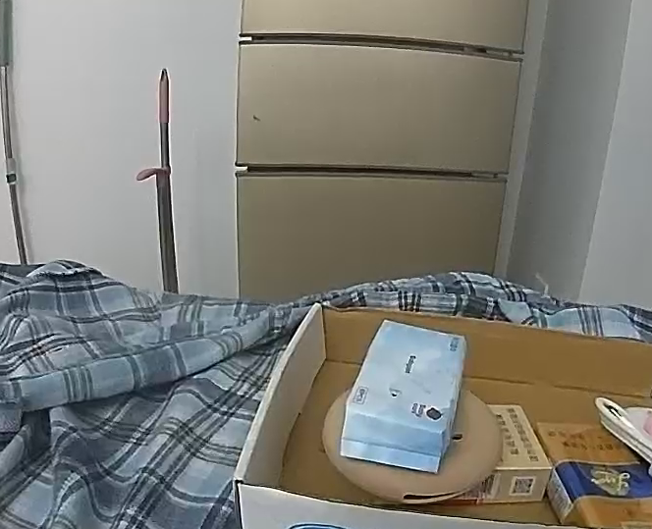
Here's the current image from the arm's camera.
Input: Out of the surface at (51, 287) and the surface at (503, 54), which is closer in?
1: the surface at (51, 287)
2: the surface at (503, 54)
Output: 1
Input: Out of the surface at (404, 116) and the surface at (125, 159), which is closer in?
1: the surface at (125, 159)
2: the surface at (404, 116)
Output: 2
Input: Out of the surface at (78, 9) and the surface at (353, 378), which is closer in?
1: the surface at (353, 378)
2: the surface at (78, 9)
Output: 1
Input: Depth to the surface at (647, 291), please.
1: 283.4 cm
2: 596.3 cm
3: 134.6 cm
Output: 3
